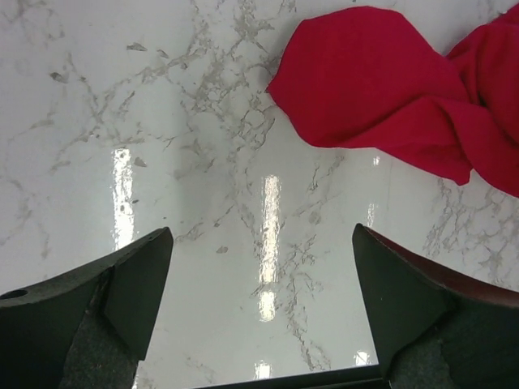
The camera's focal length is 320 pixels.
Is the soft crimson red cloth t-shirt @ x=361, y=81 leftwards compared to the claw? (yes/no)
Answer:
No
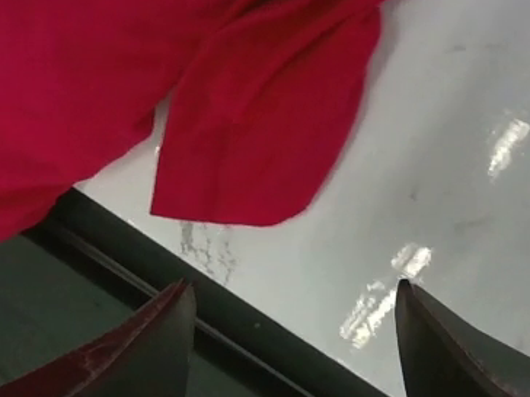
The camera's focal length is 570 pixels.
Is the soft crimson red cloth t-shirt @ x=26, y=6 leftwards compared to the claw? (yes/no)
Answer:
Yes
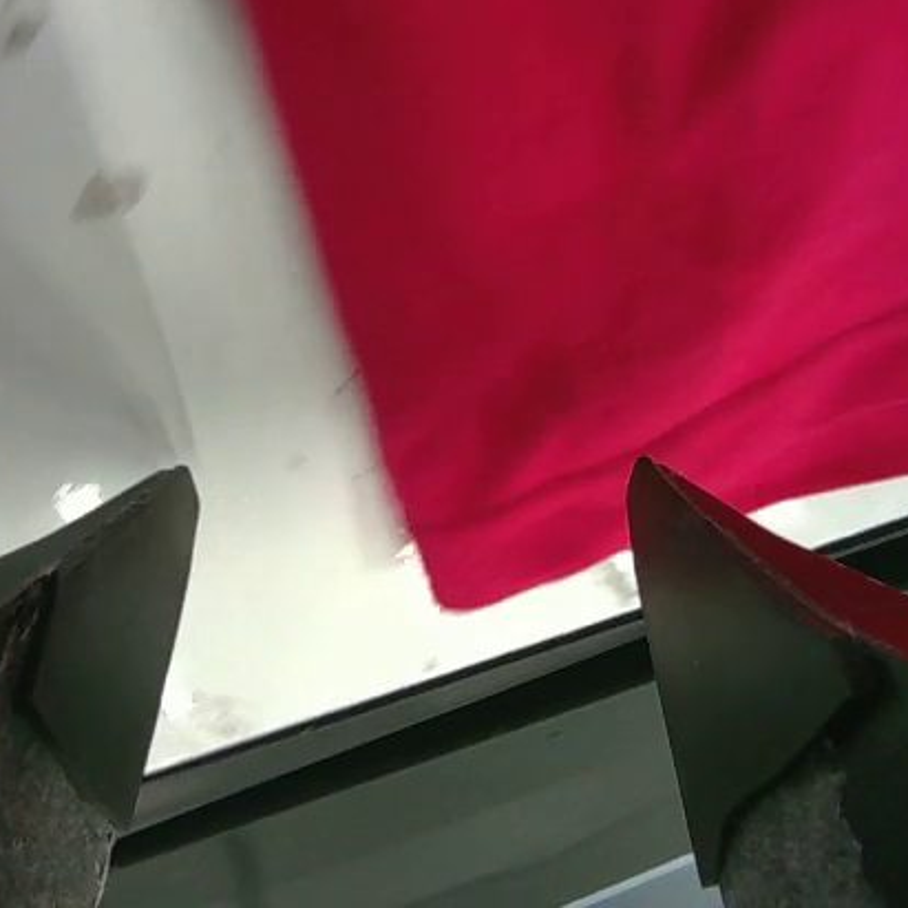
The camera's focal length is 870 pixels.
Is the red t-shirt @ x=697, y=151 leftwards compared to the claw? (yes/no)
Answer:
No
